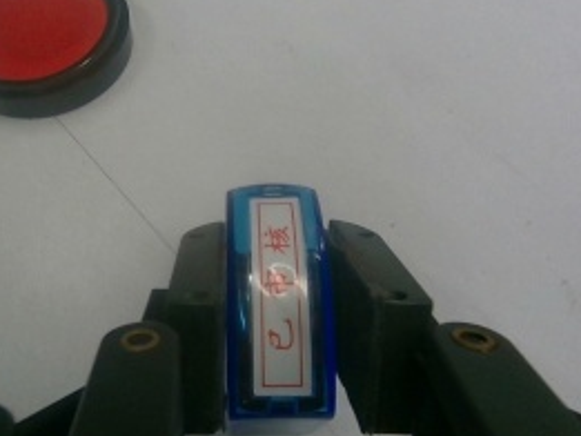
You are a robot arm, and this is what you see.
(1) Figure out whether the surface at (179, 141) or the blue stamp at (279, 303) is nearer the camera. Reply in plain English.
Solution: Depth-wise, of the blue stamp at (279, 303) and the surface at (179, 141), the nearer is the blue stamp at (279, 303).
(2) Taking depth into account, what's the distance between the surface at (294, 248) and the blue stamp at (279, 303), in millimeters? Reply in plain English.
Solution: The surface at (294, 248) and the blue stamp at (279, 303) are 11 mm apart.
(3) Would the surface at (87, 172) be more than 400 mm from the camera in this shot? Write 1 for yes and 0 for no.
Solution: 0
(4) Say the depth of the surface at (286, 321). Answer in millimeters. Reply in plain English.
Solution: The distance from the camera to the surface at (286, 321) is 85 mm.
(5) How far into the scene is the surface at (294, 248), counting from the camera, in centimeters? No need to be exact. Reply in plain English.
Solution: From where the picture was taken, the surface at (294, 248) is about 9 cm away.
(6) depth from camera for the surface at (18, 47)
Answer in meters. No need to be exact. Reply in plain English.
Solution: The distance between the lens and the surface at (18, 47) is 0.16 m.
